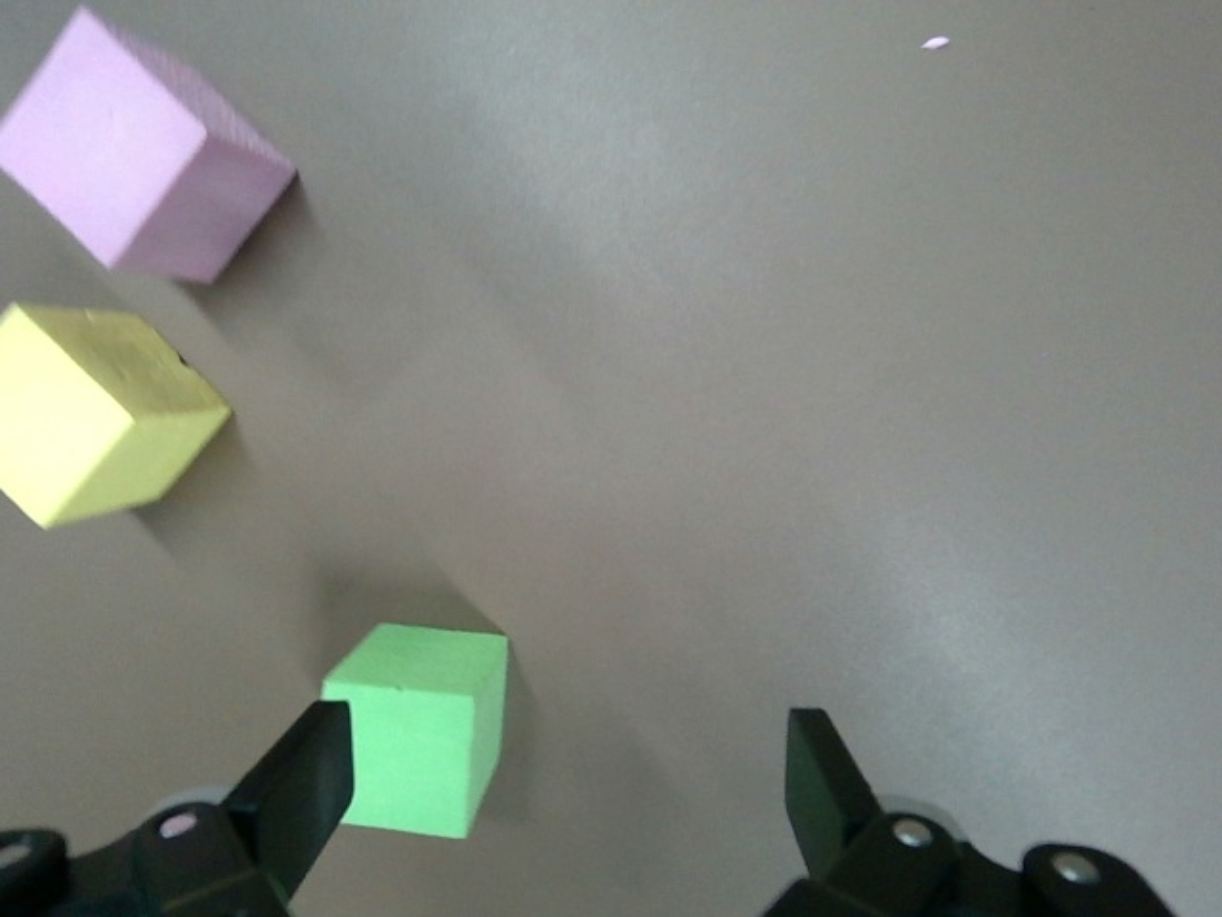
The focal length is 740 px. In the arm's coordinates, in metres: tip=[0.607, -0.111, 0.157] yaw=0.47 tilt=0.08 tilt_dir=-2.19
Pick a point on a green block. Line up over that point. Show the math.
Green block: pixel (422, 688)
Spot straight below the gripper: (619, 561)
Offset right in the picture ≈ -0.072 m
Offset up in the picture ≈ -0.034 m
Picture right, in the arm's axes = (cos(yaw), sin(yaw)) = (cos(0.47), sin(0.47)) = (0.892, 0.453)
Picture up, in the arm's axes = (-sin(yaw), cos(yaw)) = (-0.453, 0.892)
Move = offset right × picture right + offset up × picture up = -0.072 × (0.892, 0.453) + (-0.034) × (-0.453, 0.892) = (-0.049, -0.063) m
New position = tip + move = (0.607, -0.111) + (-0.049, -0.063) = (0.558, -0.174) m
Length of the move = √((-0.049)² + (-0.063)²) = 0.080 m
Lined up already (within 0.02 m)? 0.080 ≥ 0.02, so no
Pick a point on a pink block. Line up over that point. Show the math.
Pink block: pixel (121, 142)
Spot straight below the gripper: (619, 561)
Offset right in the picture ≈ -0.169 m
Offset up in the picture ≈ 0.168 m
Picture right, in the arm's axes = (cos(yaw), sin(yaw)) = (cos(0.47), sin(0.47)) = (0.892, 0.453)
Picture up, in the arm's axes = (-sin(yaw), cos(yaw)) = (-0.453, 0.892)
Move = offset right × picture right + offset up × picture up = -0.169 × (0.892, 0.453) + 0.168 × (-0.453, 0.892) = (-0.227, 0.073) m
New position = tip + move = (0.607, -0.111) + (-0.227, 0.073) = (0.380, -0.038) m
Length of the move = √((-0.227)² + 0.073²) = 0.238 m
Lined up already (within 0.02 m)? 0.238 ≥ 0.02, so no
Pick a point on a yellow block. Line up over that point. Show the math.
Yellow block: pixel (107, 419)
Spot straight below the gripper: (619, 561)
Offset right in the picture ≈ -0.184 m
Offset up in the picture ≈ 0.071 m
Picture right, in the arm's axes = (cos(yaw), sin(yaw)) = (cos(0.47), sin(0.47)) = (0.892, 0.453)
Picture up, in the arm's axes = (-sin(yaw), cos(yaw)) = (-0.453, 0.892)
Move = offset right × picture right + offset up × picture up = -0.184 × (0.892, 0.453) + 0.071 × (-0.453, 0.892) = (-0.196, -0.020) m
New position = tip + move = (0.607, -0.111) + (-0.196, -0.020) = (0.411, -0.131) m
Length of the move = √((-0.196)² + (-0.020)²) = 0.197 m
Lined up already (within 0.02 m)? 0.197 ≥ 0.02, so no
